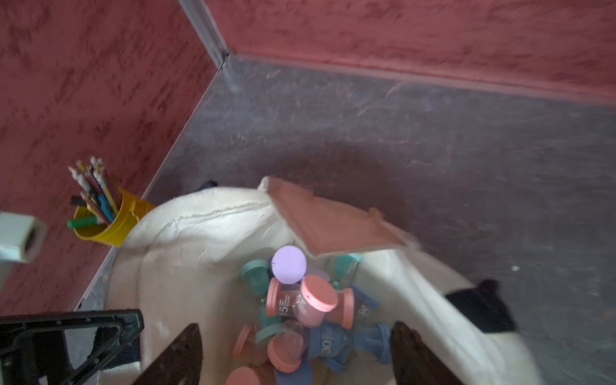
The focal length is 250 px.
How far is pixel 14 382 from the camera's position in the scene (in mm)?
137

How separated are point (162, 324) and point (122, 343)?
4.0 centimetres

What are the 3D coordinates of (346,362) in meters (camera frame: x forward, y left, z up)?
(0.322, -0.049, -0.207)

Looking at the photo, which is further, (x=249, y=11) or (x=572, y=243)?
(x=249, y=11)

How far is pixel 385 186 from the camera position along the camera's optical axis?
1.426 ft

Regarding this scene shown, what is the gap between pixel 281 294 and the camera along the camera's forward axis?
303mm

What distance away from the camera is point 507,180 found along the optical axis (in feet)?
1.32

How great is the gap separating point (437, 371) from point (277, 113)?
529mm

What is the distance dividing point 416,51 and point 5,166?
2.350 ft

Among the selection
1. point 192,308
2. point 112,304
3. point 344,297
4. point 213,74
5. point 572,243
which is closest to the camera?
point 112,304

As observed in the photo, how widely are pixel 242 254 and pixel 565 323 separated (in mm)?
408

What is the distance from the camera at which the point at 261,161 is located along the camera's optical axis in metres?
0.50

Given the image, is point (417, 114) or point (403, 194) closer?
point (403, 194)

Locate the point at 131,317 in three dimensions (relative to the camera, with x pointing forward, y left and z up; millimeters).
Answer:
(198, 150, -99)

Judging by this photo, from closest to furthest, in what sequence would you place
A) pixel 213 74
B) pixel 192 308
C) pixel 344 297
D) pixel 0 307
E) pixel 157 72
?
pixel 192 308
pixel 344 297
pixel 0 307
pixel 157 72
pixel 213 74

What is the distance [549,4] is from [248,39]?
21.97 inches

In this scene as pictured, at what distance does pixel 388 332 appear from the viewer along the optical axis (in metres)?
0.31

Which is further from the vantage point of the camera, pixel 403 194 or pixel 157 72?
pixel 157 72

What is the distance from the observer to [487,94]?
18.35 inches

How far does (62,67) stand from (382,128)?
1.836 ft

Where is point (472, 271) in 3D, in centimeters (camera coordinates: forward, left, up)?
(36.2, -22.9, -10.5)

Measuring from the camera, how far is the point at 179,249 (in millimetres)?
260

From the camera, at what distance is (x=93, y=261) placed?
502mm
